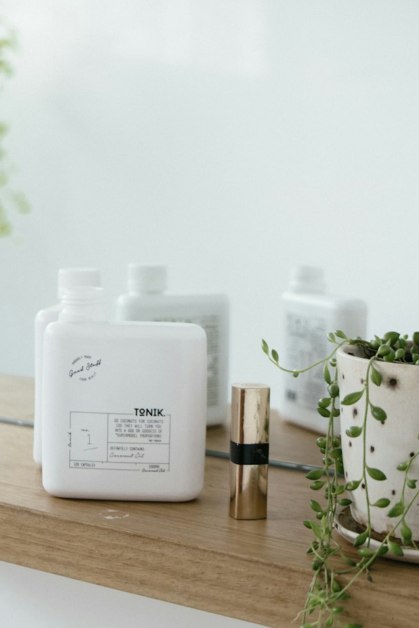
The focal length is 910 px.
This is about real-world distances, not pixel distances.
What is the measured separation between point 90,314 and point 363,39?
2.14ft

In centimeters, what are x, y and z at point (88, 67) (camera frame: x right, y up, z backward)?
(-20, 40, -146)

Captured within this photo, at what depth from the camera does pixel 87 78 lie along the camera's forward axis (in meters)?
1.46

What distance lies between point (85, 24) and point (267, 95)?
0.39 m

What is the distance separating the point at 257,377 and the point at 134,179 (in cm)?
45

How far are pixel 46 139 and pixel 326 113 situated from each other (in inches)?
22.9

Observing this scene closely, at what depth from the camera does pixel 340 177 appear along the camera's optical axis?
116 cm

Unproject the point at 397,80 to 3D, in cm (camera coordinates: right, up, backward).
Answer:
(22, 28, -108)

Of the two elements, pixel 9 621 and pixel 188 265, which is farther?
pixel 188 265

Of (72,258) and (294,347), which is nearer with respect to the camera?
(294,347)

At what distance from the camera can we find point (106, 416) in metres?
0.61

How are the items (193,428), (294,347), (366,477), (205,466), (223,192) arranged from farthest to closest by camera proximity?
(223,192), (294,347), (205,466), (193,428), (366,477)

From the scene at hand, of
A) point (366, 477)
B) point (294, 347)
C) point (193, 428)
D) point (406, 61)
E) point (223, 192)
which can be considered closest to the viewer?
point (366, 477)

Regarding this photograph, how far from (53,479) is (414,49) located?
700 millimetres

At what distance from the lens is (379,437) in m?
0.52

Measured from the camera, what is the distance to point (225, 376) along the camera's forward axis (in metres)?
0.90

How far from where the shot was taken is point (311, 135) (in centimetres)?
119

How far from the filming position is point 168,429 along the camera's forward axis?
24.2 inches

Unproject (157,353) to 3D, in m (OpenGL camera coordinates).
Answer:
(-0.04, -0.03, -0.61)

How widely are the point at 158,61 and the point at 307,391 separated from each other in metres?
0.68

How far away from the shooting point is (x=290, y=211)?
121 centimetres

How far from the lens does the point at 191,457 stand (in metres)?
0.63

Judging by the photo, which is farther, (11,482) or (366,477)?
(11,482)
